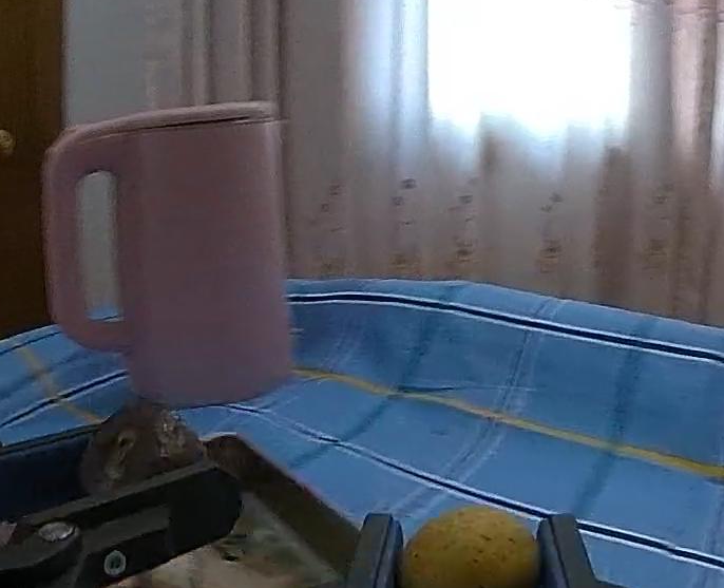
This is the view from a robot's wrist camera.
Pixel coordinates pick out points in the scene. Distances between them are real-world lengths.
The spot at <357, 137> lies at a distance from the spot at <713, 124> of about 0.896 metres.
The estimated depth of the spot at <487, 18> from the camera is 1.153 metres.
The spot at <262, 326> lies at roughly 0.487 metres from the camera.
Along the optical axis, the spot at <680, 196> lies beyond the spot at <96, 193> by 0.294 metres.
The distance from the camera to the spot at <357, 137> comes out to 1.123 metres.
